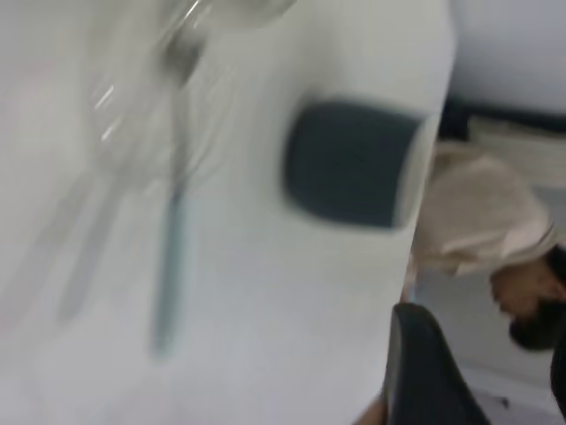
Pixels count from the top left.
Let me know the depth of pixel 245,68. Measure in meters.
Roughly 0.32 meters from the viewpoint.
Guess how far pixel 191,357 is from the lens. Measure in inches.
Maybe 13 inches.
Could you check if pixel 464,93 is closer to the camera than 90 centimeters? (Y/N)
N
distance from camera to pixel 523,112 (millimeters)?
Looks like 1247 millimeters.
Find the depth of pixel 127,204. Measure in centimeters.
Its depth is about 25 centimeters.
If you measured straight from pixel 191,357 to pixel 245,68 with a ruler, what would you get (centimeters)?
Around 18 centimeters, point to point.
